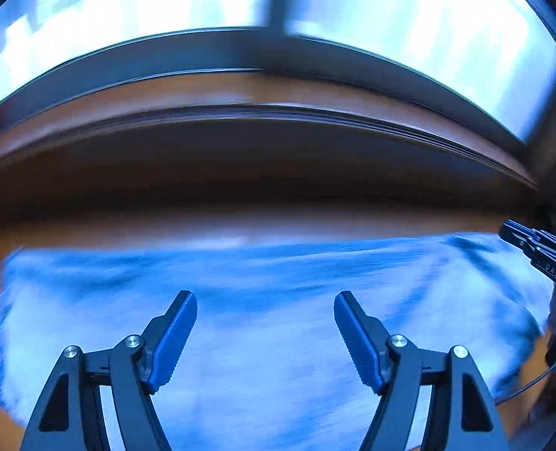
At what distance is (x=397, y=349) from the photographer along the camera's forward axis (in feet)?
0.219

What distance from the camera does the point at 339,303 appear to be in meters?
0.106

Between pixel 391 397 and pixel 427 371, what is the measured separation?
0.076ft

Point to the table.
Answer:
[234, 221]

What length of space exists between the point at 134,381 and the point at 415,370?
0.089 m

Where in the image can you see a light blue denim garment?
[264,312]

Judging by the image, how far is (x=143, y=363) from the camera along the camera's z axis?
60 mm

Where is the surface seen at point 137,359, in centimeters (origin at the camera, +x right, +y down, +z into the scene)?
(-4.8, 4.7, 6.0)

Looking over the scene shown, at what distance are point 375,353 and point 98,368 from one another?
0.324ft

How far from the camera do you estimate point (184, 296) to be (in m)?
0.102

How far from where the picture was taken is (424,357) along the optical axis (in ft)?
0.210

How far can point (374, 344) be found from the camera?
73 millimetres

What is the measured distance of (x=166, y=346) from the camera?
72 millimetres

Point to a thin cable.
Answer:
(530,384)

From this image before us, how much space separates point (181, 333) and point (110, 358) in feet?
0.118

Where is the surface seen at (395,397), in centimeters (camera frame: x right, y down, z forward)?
(3.5, 4.9, 4.7)

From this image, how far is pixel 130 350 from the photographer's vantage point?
0.201 ft

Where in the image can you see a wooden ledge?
(272,96)
